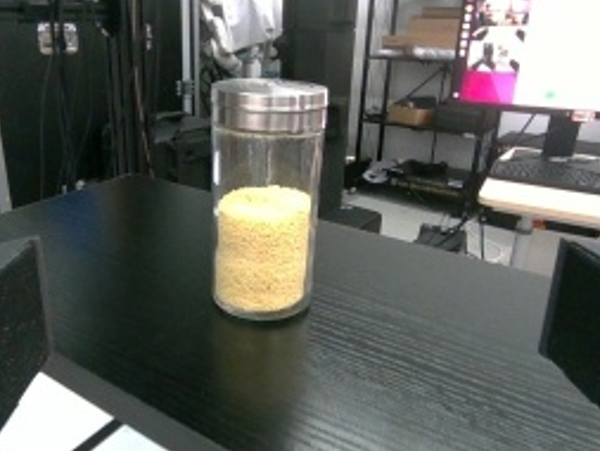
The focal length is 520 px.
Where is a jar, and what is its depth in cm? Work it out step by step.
Location: (266, 212)
Edges: (214, 199), (316, 199)
Apparent span = 316 - 214 = 102 px
Real span ≈ 4.3 cm
Distance = focal length × real span / apparent span = 520 × 4.3 / 102 = 21.9 cm
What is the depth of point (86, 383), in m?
0.200
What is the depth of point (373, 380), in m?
0.194
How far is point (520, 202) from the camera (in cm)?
114.6
